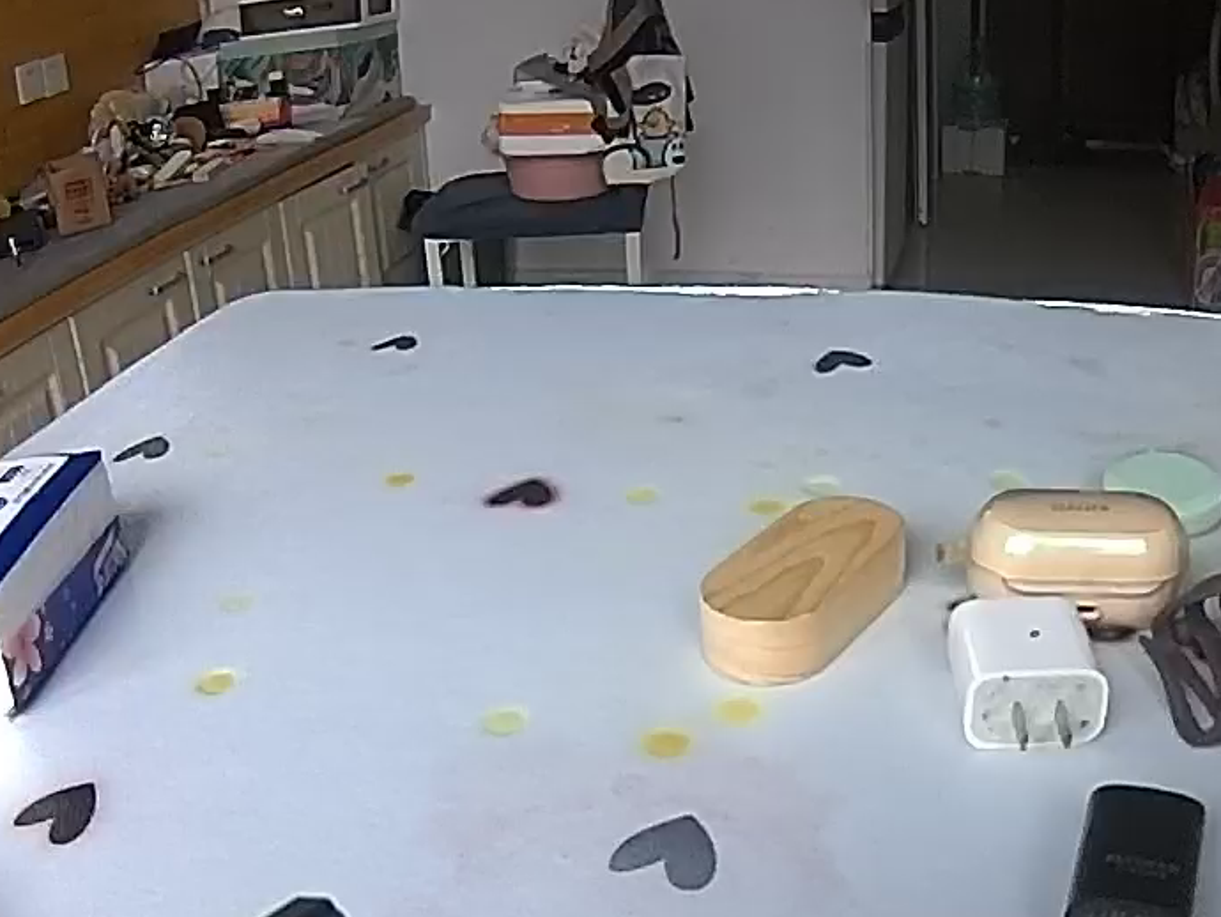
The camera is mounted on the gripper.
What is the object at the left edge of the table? It is a blue and white package with a pink flower on its side, which looks like a pack of tissues.
For this photo, is the wooden oval case near x=802, y=586 or the thing near x=1135, y=877 closer to the camera? thing near x=1135, y=877
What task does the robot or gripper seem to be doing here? No clear action is under way, but it may be about to pick up or sort the small items on the table.
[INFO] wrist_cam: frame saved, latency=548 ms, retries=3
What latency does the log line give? 548 ms
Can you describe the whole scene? A pale table with dark hearts and yellow dots holds several small items, mostly on the right side, including a wooden block-like case and a white plug. Behind it, a cluttered counter with cabinets runs along the left, and a stool piled with containers stands by a pale wall. A dark doorway is on the right.
For a two-finger grasp, how wide is the white charger near x=1025, y=670? Answer in millimeters. Digits only. 44
